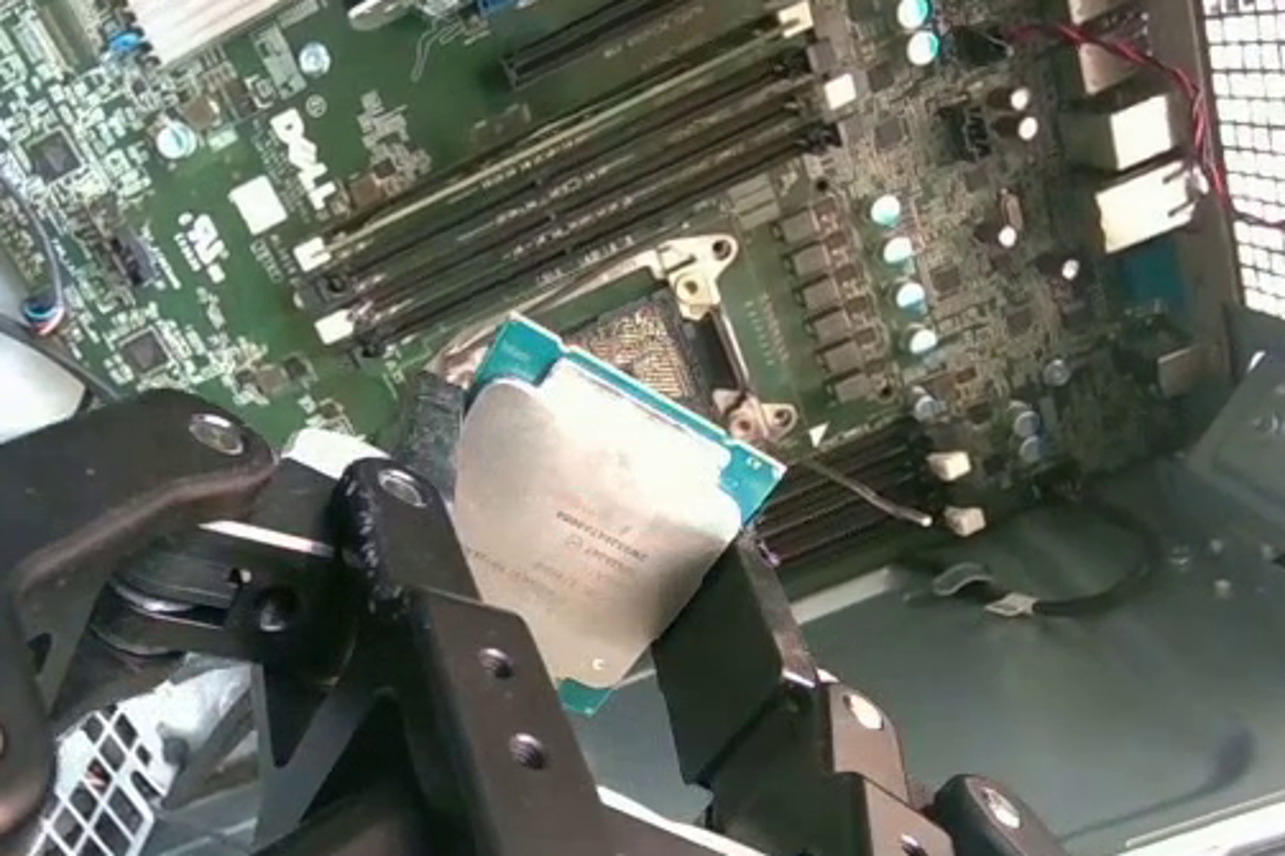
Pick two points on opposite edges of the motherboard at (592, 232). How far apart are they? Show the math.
Real size ≈ 31.1 cm
Opposite edges: (52, 232), (1163, 232)
Size in pixels = 1163 - 52 = 1111 px
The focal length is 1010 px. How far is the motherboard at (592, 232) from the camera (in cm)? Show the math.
Depth = focal length * real size / size in pixels = 1010 * 31.1 / 1111 = 28.3 cm
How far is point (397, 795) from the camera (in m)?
0.078
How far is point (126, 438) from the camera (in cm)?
9.5
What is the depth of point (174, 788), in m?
0.385
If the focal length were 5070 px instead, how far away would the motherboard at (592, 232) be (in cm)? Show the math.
Depth = focal length * real size / size in pixels = 5070 * 31.1 / 1111 = 141.9 cm
